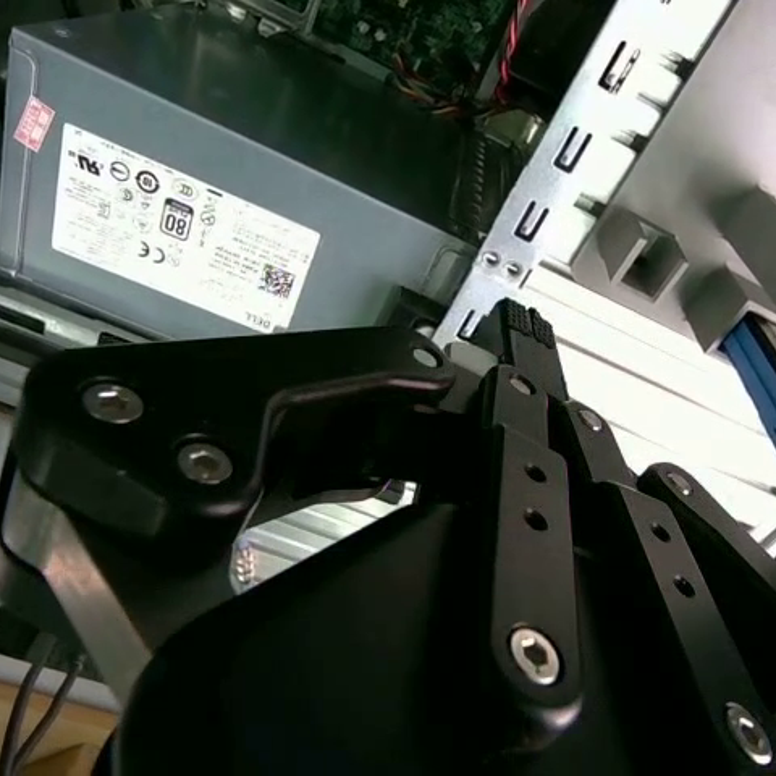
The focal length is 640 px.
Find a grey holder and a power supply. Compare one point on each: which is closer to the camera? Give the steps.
Grey holder: pixel (770, 243), depth ≈ 30.7 cm
Power supply: pixel (206, 212), depth ≈ 19.5 cm
Compare the depths: 19.5 < 30.7
Answer: power supply
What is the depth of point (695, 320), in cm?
37.0
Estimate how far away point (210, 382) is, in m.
0.083
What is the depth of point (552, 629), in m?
0.068
